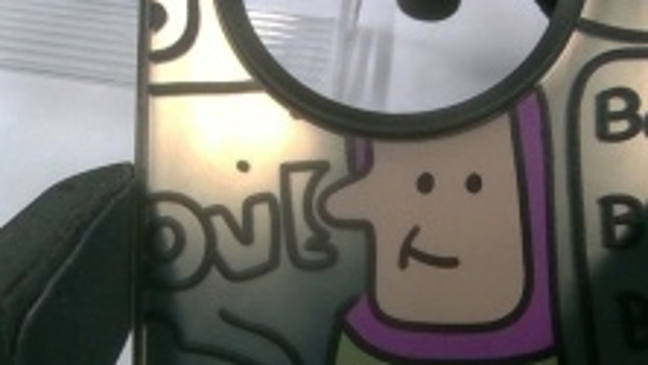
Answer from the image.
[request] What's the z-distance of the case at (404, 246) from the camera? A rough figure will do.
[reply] approx. 3 inches
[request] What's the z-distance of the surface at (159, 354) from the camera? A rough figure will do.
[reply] approx. 3 inches
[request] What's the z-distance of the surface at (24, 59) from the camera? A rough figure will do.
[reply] approx. 13 inches
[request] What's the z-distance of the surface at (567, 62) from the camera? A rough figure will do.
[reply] approx. 3 inches
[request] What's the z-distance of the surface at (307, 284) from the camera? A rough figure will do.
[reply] approx. 3 inches
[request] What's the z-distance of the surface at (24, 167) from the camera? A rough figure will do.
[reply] approx. 11 inches
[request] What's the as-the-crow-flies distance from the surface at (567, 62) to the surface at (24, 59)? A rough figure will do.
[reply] approx. 12 inches
